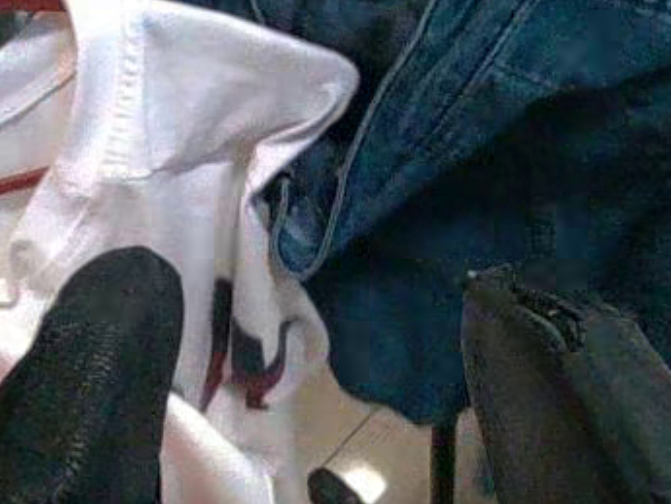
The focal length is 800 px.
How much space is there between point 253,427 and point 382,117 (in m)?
0.174

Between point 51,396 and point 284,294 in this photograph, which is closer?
point 51,396

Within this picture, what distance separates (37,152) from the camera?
0.280 m

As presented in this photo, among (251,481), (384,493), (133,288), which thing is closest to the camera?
(133,288)

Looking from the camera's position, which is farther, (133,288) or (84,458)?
(133,288)

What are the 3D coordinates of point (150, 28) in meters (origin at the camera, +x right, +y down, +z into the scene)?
(-0.061, -0.074, 0.255)

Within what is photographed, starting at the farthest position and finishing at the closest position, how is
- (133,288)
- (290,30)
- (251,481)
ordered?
1. (290,30)
2. (251,481)
3. (133,288)

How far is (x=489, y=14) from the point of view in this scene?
0.958ft

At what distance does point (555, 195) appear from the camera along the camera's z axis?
1.186 feet

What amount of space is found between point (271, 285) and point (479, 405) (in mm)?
249

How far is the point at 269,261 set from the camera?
335 millimetres

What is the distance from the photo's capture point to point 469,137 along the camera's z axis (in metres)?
0.315

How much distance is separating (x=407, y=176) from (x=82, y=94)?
136 mm

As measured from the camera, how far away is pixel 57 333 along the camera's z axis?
0.075 meters

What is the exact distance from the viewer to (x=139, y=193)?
0.280 m

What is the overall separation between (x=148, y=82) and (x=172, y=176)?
38mm

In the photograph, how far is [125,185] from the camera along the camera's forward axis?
0.275 m

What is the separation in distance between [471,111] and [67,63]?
151 millimetres

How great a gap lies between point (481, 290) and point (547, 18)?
22.2 centimetres

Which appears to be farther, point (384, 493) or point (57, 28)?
point (384, 493)

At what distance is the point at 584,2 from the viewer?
29.1cm

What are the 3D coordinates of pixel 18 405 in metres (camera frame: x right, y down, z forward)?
(-0.028, 0.013, 0.067)

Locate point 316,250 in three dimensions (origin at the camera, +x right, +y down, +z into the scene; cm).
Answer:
(-0.9, -0.1, 34.2)
